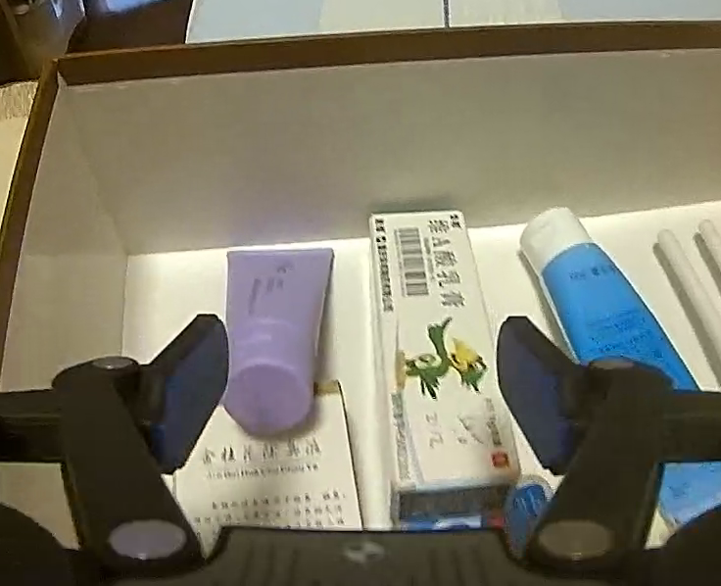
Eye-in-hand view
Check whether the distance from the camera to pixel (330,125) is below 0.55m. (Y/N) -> Y
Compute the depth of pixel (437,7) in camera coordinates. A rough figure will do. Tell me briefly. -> I'd estimate 0.41m.
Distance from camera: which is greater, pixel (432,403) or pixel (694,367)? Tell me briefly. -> That would be pixel (694,367).
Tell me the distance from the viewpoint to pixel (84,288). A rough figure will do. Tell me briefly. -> Pixel (84,288) sits about 0.25m away.
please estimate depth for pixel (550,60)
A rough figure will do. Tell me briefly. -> It's about 0.24m away.
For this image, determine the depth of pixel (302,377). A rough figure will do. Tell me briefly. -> That's 0.22m.
